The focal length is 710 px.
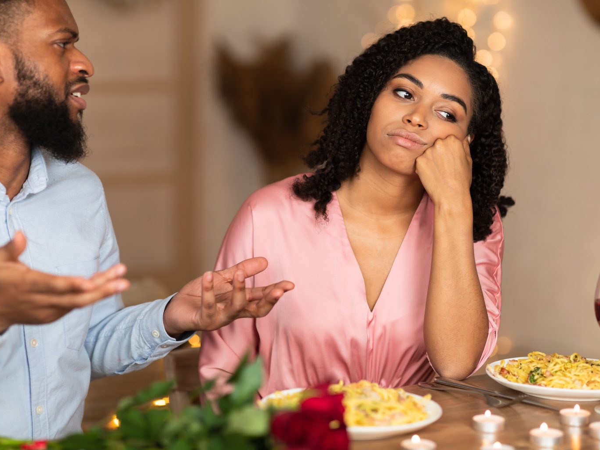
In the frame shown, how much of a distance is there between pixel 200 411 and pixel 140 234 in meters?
4.49

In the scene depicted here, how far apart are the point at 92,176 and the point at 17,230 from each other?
32 cm

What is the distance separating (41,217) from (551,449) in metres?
1.14

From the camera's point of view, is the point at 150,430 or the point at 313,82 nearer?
the point at 150,430

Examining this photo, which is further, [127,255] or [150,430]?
[127,255]

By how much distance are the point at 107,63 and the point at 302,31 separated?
1.59 m

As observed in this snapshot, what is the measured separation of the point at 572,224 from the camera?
355 centimetres

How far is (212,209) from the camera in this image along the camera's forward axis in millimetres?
5445

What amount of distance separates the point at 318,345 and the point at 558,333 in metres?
2.23

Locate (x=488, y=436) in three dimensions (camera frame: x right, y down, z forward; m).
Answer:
(0.31, 0.34, 1.15)

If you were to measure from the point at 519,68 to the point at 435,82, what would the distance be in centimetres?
212

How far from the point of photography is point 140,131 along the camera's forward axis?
5026 millimetres

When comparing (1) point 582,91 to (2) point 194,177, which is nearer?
(1) point 582,91

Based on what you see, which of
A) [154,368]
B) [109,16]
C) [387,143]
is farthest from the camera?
[109,16]

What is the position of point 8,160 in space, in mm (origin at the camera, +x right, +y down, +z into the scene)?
(-625, -139, 1509)

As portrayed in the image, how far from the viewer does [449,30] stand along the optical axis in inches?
79.3

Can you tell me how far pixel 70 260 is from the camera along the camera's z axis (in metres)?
1.61

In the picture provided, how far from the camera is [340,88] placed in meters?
2.17

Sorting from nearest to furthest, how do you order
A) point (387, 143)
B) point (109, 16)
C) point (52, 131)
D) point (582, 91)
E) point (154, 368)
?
1. point (52, 131)
2. point (387, 143)
3. point (154, 368)
4. point (582, 91)
5. point (109, 16)

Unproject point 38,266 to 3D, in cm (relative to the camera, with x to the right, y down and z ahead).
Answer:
(-57, 9, 155)

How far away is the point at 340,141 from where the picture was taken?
2.06m

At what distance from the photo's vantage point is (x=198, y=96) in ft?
17.2

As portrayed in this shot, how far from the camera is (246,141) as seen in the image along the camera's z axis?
18.3 feet
